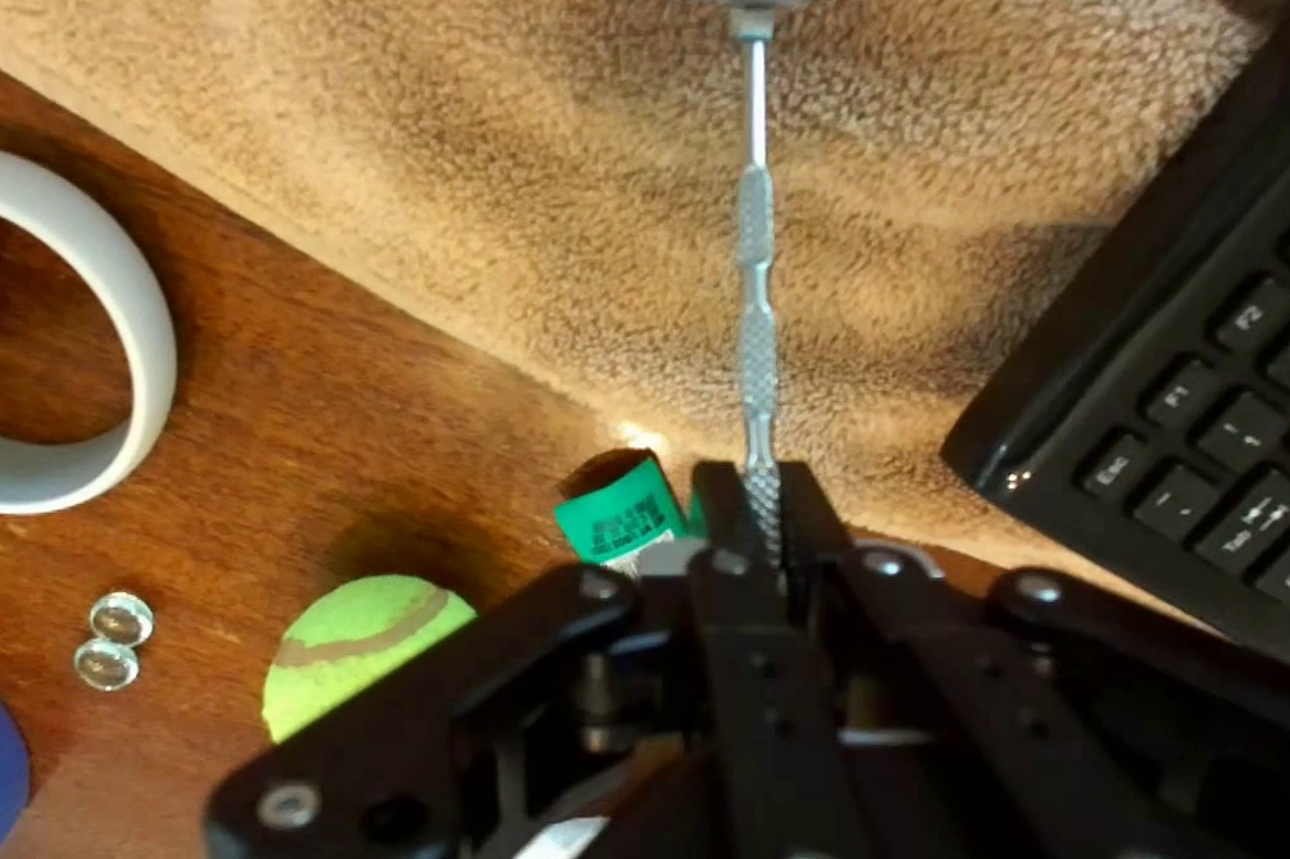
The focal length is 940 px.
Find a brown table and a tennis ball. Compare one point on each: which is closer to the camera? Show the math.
Brown table: pixel (286, 449), depth: about 26.6 cm
Tennis ball: pixel (358, 653), depth: about 23.7 cm
Compare the depths: 23.7 < 26.6
Closer: tennis ball
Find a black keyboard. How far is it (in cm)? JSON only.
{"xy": [1262, 410], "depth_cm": 19.2}
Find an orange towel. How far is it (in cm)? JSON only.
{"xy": [468, 190], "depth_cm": 21.9}
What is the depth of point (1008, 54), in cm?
19.5
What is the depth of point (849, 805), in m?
0.075
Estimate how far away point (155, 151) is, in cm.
22.7
